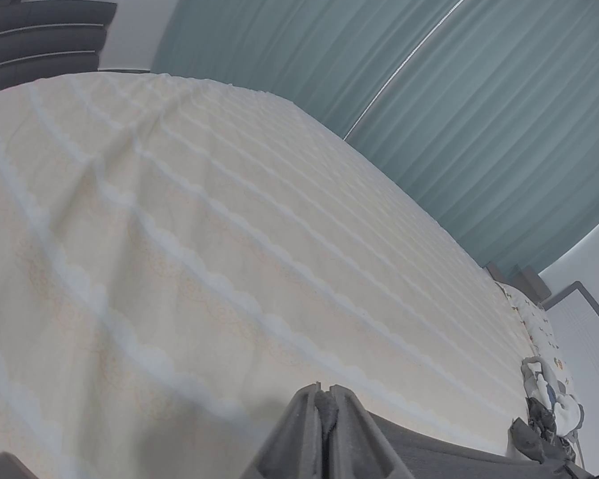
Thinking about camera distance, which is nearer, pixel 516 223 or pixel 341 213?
pixel 341 213

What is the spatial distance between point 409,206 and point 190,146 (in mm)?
819

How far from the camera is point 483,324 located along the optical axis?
466mm

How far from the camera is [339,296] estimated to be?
0.248m

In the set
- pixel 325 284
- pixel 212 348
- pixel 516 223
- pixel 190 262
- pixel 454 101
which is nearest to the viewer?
pixel 212 348

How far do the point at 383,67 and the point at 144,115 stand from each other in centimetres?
133.9

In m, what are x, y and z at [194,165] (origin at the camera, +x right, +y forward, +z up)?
(-0.131, 0.278, 0.094)

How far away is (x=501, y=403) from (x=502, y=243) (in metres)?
1.491

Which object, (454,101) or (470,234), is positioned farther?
(470,234)

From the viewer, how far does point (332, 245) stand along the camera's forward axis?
0.319 metres

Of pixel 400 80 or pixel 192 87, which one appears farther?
pixel 400 80

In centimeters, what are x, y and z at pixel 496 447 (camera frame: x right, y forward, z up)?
(29.2, 18.2, -30.4)

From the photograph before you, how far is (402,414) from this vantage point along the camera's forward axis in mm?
170

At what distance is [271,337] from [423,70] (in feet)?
5.043

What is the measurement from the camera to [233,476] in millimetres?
88

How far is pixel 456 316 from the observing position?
1.312 feet

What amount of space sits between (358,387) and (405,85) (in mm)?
1495

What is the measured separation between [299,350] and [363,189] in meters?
0.535

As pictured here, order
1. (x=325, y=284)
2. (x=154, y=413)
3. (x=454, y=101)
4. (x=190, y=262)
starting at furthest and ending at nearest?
(x=454, y=101) → (x=325, y=284) → (x=190, y=262) → (x=154, y=413)

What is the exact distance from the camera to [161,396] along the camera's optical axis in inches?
4.08

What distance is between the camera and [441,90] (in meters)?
1.059

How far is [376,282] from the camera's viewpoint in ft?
1.027

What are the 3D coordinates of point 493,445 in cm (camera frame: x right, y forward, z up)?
(28.1, 18.2, -29.5)
